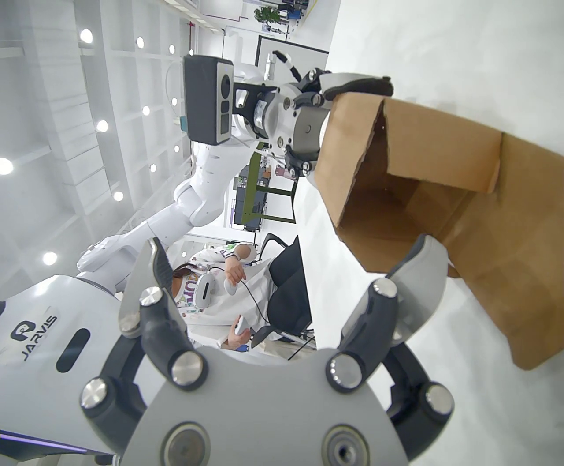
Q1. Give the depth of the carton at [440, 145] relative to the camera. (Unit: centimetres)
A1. roughly 10.8 cm

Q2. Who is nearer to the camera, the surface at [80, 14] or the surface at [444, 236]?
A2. the surface at [444, 236]

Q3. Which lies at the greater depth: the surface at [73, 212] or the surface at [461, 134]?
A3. the surface at [73, 212]

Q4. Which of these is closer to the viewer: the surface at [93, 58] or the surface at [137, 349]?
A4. the surface at [137, 349]

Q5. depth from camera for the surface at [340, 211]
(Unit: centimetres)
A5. roughly 14.5 cm

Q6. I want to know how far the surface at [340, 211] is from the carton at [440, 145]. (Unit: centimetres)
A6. roughly 6.6 cm

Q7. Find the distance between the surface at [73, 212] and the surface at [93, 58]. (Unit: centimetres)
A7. roughly 296.2 cm

